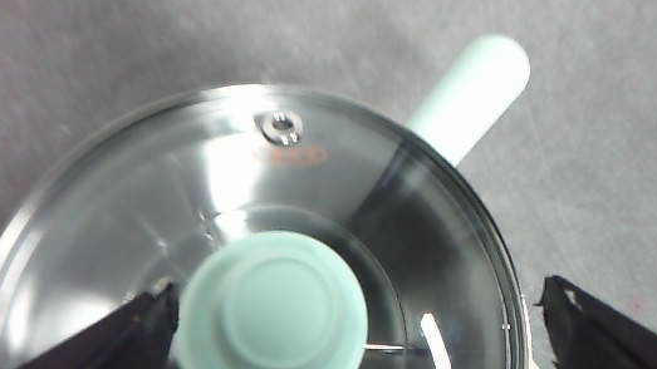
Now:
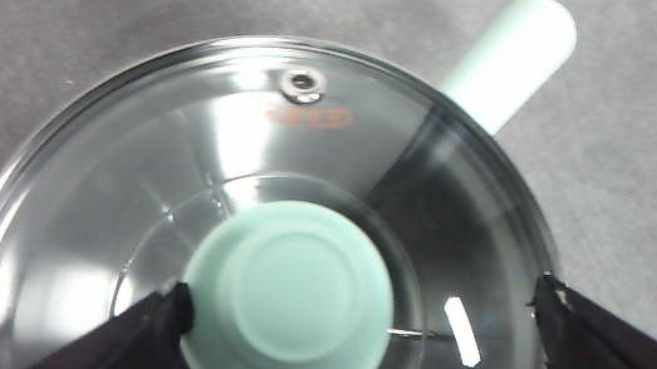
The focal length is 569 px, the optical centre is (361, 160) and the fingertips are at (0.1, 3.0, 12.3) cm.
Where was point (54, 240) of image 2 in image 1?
[65, 276]
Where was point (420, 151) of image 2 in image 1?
[392, 181]
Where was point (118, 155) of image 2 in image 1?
[118, 197]
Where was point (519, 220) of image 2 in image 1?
[482, 241]
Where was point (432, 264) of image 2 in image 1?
[410, 282]
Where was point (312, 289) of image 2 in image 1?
[297, 307]
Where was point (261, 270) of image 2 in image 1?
[249, 291]
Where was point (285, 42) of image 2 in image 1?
[265, 90]
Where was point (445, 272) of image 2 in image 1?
[421, 291]
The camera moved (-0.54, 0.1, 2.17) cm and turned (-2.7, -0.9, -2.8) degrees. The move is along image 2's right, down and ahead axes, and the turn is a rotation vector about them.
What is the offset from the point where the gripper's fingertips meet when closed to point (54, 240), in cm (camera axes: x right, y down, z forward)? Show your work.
In image 1: (65, 276)
Lens distortion: small
Corrected for the turn = (65, 276) rotated by (2.7, 0.9, 2.8) degrees = (74, 233)
Disparity in x = 74 - 54 = 20 px
Pixels from centre = 74 - 361 = -287 px
Depth = (focal length * move right - pixels from centre * move ahead) / disparity = (569 * (-0.54) - (-287) * 2.17) / 20 = (-307.26 - (-622.79)) / 20 = 315.53 / 20 = 15.8 cm
Right of the camera = (x - centre x) * depth / focal length = (54 - 361) * 15.8 / 569 = -8.5 cm
Down from the camera = (y - centre y) * depth / focal length = (240 - 160) * 15.8 / 569 = 2.2 cm
Offset = (right, down, depth) - fingertips = (-8.5, 2.2, 15.8) - (0.1, 3.0, 12.3) = (-8.6, -0.8, 3.5) cm
Would the fingertips close on that exact spot? no
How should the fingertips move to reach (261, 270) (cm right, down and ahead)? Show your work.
In image 1: (249, 291)
Lens distortion: small
Corrected for the turn = (249, 291) rotated by (2.7, 0.9, 2.8) degrees = (254, 257)
Disparity in y = 257 - 270 = -13 px
Pixels from centre = 257 - 160 = 97 px
Depth = (focal length * move down - pixels from centre * move ahead) / disparity = (569 * 0.1 - 97 * 2.17) / (-13) = (56.9 - 210.49) / (-13) = -153.59 / (-13) = 11.8 cm
Right of the camera = (x - centre x) * depth / focal length = (261 - 361) * 11.8 / 569 = -2.1 cm
Down from the camera = (y - centre y) * depth / focal length = (270 - 160) * 11.8 / 569 = 2.3 cm
Offset = (right, down, depth) - fingertips = (-2.1, 2.3, 11.8) - (0.1, 3.0, 12.3) = (-2.2, -0.7, -0.5) cm
Would the fingertips close on that exact spot? maybe
